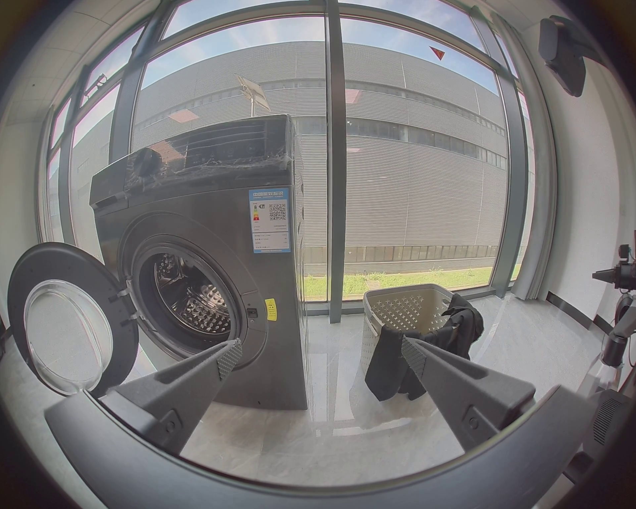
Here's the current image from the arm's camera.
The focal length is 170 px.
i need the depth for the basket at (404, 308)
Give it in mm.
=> The camera is separated from the basket at (404, 308) by 632 mm.
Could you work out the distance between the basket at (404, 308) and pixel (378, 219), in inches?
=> The 3D distance between the basket at (404, 308) and pixel (378, 219) comes to 17.9 in.
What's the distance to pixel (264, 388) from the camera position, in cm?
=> The depth of pixel (264, 388) is 37.1 cm.
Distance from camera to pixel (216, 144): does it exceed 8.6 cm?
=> Yep.
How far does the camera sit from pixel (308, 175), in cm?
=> Seen from the camera, pixel (308, 175) lies at a depth of 78.9 cm.
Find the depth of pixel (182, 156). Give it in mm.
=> Pixel (182, 156) has a depth from the camera of 206 mm.
